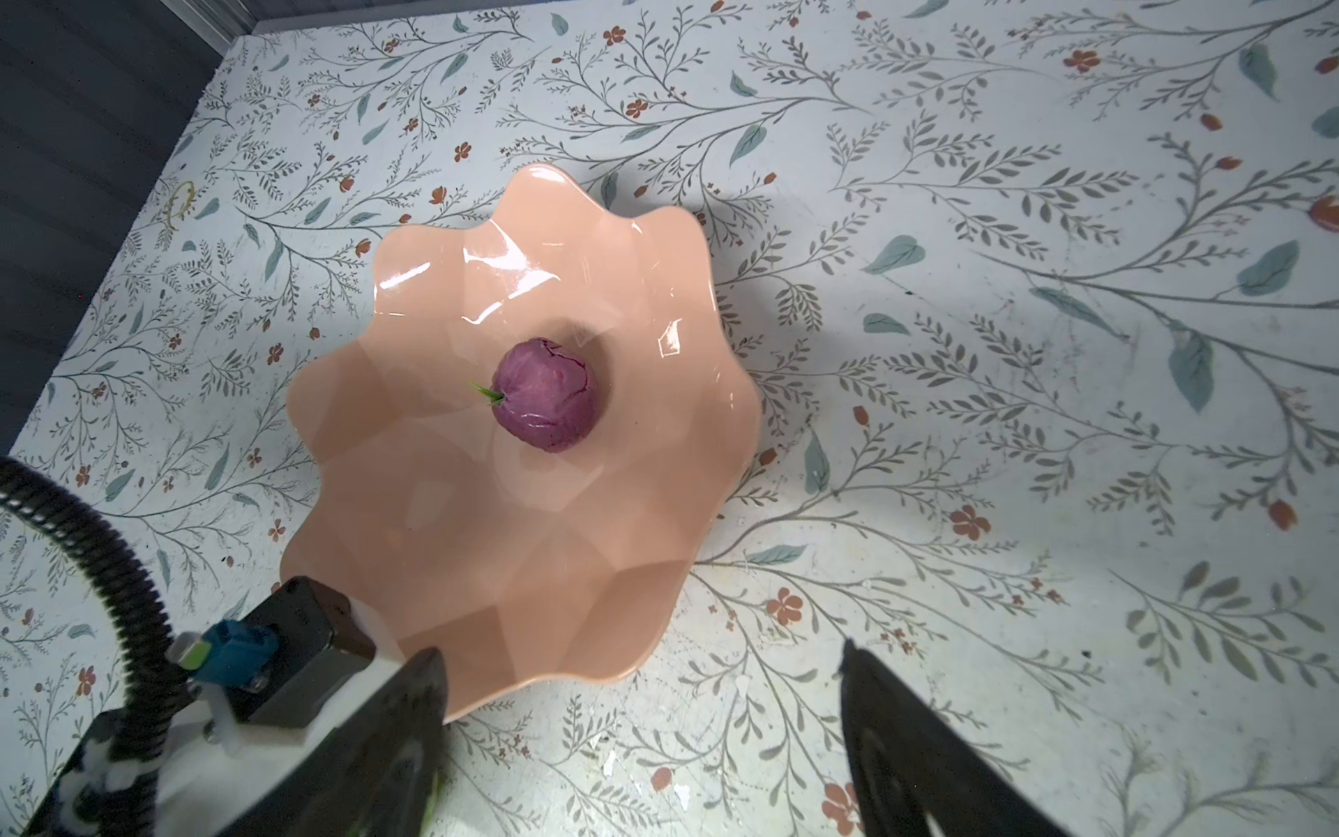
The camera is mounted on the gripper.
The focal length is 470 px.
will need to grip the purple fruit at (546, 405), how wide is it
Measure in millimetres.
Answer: 56 millimetres.
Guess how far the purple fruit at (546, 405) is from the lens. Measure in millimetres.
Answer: 228 millimetres.
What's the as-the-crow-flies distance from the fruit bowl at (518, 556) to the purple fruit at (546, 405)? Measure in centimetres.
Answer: 8.3 centimetres.
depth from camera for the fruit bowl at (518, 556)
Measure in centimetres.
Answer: 25.3 centimetres.
